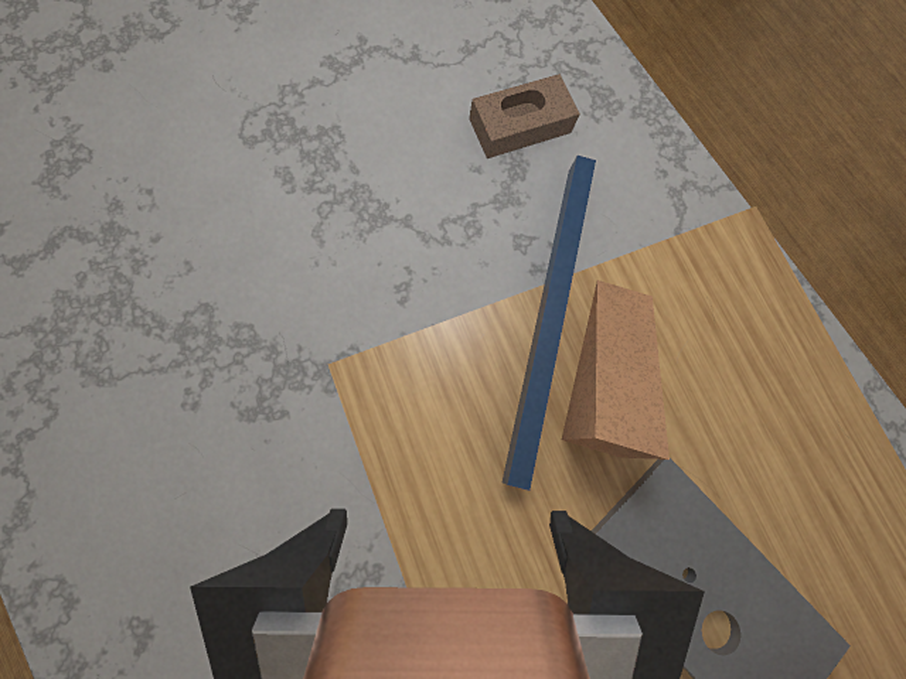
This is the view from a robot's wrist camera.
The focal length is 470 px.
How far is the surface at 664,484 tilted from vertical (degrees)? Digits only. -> 90
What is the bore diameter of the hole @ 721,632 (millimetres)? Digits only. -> 29
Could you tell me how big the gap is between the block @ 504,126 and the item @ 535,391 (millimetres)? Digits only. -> 35
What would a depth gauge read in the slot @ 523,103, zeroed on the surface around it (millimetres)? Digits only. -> 17
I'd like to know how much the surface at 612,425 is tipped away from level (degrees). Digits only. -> 28
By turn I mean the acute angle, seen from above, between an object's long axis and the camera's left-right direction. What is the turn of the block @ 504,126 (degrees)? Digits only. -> 21
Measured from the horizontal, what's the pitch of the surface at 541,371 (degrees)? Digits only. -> 0
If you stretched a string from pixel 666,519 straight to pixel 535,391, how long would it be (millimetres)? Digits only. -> 137
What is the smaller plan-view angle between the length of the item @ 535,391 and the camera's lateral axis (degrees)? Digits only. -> 76
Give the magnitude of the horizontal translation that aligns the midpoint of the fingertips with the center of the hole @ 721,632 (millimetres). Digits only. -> 234
